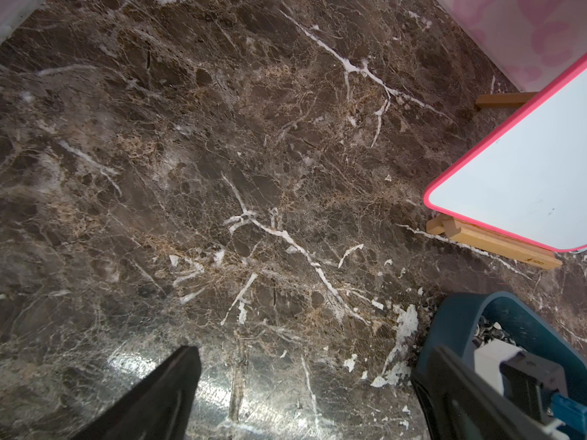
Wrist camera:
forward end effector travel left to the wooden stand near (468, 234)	17.9 centimetres
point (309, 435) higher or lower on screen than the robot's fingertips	lower
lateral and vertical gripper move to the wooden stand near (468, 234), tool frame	right 17.7 centimetres / down 5.2 centimetres
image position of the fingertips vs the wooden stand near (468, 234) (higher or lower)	lower
